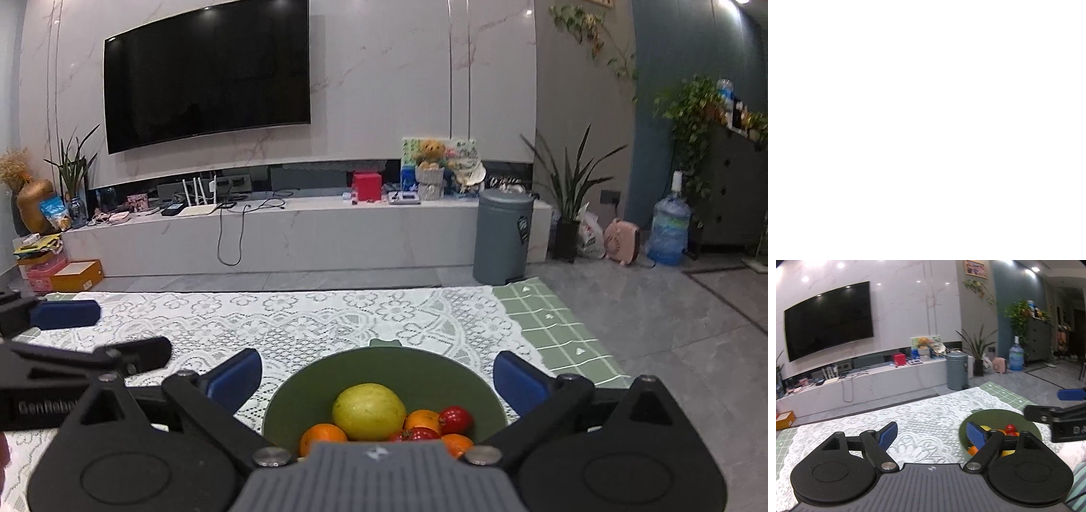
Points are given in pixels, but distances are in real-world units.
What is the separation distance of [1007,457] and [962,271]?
7.957ft

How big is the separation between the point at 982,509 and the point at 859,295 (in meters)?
1.82

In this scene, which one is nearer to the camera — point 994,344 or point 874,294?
point 874,294

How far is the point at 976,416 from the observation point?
0.36 m

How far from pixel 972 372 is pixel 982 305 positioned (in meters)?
1.11

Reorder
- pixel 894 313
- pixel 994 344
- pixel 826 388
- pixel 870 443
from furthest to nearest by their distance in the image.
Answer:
pixel 994 344
pixel 894 313
pixel 826 388
pixel 870 443

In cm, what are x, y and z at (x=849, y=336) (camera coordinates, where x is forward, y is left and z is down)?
(136.8, 92.7, -60.3)

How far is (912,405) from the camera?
1.923 ft

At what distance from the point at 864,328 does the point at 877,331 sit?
178 mm

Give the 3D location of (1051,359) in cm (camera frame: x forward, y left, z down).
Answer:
(257.5, -290.2, -72.8)

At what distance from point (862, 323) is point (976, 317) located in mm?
1583

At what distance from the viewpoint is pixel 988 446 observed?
0.08 metres

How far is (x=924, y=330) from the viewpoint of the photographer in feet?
5.76

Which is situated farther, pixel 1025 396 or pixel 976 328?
pixel 976 328

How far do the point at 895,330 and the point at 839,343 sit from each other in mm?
696

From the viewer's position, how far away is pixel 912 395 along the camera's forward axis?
1.63 m

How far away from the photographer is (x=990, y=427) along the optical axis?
0.36 m

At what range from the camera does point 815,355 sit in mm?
1329

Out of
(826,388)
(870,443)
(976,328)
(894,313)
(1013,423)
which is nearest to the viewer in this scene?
(870,443)

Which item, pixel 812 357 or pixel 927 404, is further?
pixel 812 357

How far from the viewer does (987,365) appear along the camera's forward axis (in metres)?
2.01

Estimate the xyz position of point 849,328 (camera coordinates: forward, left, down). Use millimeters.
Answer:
(1336, 922, -681)

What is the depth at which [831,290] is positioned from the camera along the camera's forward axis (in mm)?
1060
